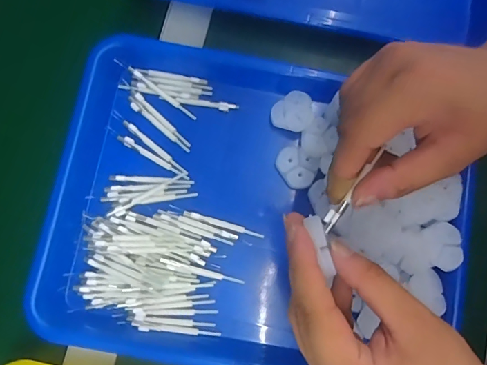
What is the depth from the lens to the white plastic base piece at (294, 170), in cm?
34.5
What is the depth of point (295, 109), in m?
0.339
